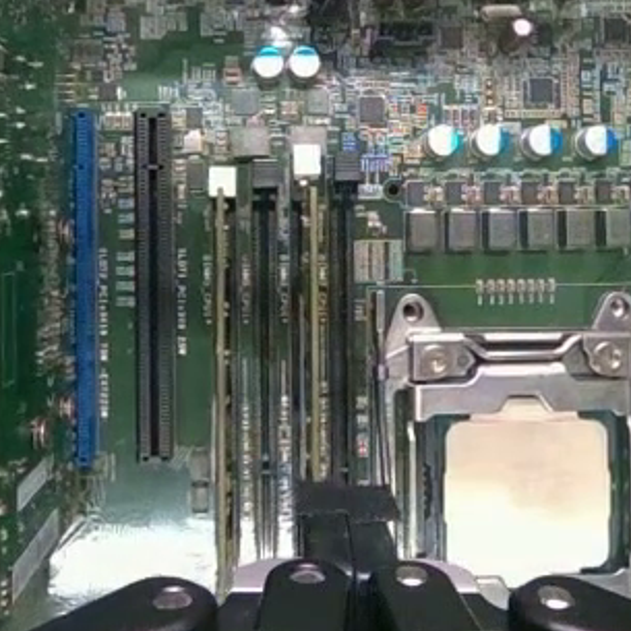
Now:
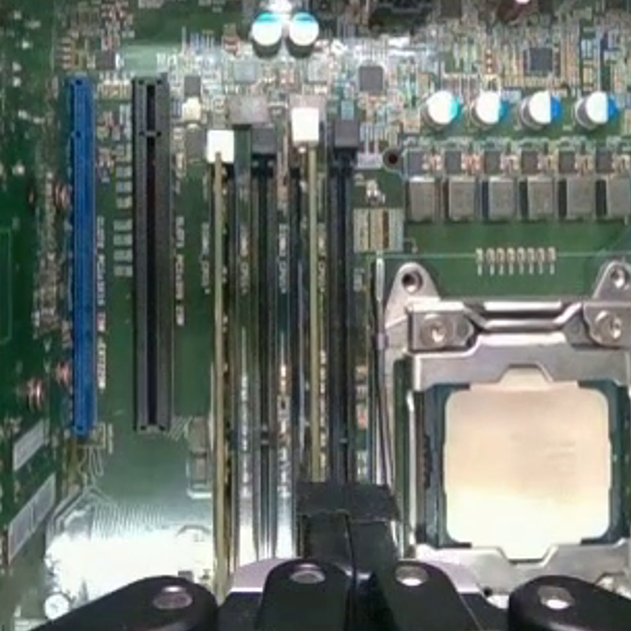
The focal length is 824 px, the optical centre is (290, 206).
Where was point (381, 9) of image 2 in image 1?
[382, 41]
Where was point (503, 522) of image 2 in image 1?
[503, 552]
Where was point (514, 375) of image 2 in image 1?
[514, 405]
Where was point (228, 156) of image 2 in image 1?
[230, 190]
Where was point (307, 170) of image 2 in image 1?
[308, 204]
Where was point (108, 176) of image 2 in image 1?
[110, 208]
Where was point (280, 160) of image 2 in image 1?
[281, 192]
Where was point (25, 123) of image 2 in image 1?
[29, 164]
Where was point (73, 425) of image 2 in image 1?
[76, 456]
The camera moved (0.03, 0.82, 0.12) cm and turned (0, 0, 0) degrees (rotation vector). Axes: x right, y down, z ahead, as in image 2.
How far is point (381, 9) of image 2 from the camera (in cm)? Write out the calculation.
Match in image 1: (382, 41)
Lens distortion: small
Without the rotation = (382, 41) rotated by (0, 0, 0) degrees = (382, 41)
Shift in y = 41 - 9 = 32 px
Pixels from centre = 41 - 206 = -165 px
Depth = (focal length · move down - pixels from centre · move ahead) / shift = (824 · 0.82 - (-165) · 0.12) / 32 = (675.68 - (-19.8)) / 32 = 695.48 / 32 = 21.7 cm
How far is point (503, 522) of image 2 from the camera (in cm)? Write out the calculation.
Match in image 1: (503, 552)
Lens distortion: small
Without the rotation = (503, 552) rotated by (0, 0, 0) degrees = (503, 552)
Shift in y = 552 - 522 = 30 px
Pixels from centre = 552 - 206 = 346 px
Depth = (focal length · move down - pixels from centre · move ahead) / shift = (824 · 0.82 - 346 · 0.12) / 30 = (675.68 - 41.52) / 30 = 634.16 / 30 = 21.1 cm
